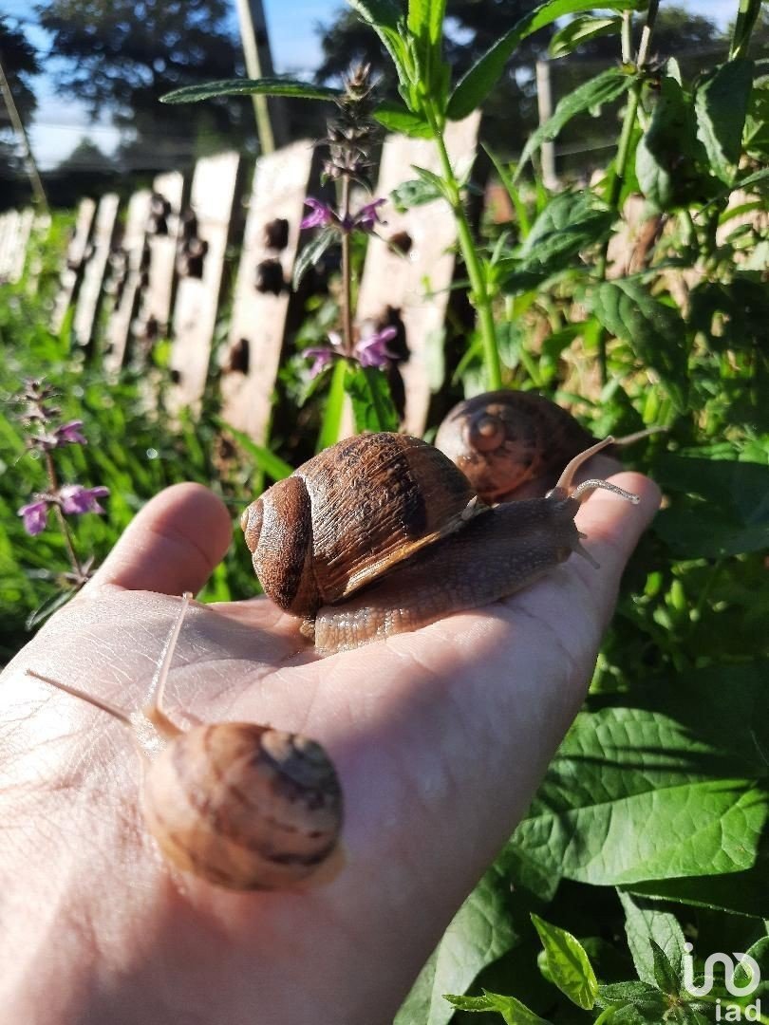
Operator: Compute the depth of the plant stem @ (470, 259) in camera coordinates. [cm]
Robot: about 38.3 centimeters
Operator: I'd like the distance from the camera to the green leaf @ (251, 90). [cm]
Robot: about 34.4 centimeters
